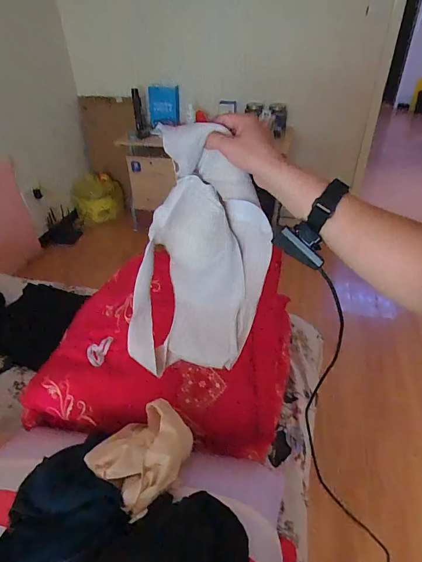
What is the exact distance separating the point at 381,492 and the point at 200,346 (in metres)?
1.21

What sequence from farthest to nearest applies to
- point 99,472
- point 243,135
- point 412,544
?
point 412,544
point 99,472
point 243,135

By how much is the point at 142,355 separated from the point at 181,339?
86 mm

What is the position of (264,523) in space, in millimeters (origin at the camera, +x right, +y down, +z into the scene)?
(94, 429, 611)

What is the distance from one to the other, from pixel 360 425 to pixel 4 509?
53.79 inches

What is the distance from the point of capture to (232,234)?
1.899 ft

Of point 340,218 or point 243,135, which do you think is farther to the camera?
point 243,135

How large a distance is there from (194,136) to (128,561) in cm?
61.4

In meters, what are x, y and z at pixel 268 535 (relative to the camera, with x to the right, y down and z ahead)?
(0.099, 0.439, 0.596)

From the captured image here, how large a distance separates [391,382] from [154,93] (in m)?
2.35

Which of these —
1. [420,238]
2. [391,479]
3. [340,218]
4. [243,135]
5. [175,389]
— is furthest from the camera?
[391,479]

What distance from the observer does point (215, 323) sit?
2.074 feet

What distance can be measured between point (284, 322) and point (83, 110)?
6.894 feet

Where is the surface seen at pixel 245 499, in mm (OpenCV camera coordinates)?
(66, 416, 658)

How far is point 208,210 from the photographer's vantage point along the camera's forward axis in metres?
0.55

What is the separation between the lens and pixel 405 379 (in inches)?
61.39

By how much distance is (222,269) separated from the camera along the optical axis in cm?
60.8

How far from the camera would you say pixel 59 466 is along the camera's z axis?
0.61 m

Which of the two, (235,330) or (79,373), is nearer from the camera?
(235,330)

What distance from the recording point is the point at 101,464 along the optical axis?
0.59 metres

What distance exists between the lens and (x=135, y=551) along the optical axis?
50.4 centimetres

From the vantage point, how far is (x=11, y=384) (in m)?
1.16

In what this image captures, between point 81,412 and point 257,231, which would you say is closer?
point 257,231
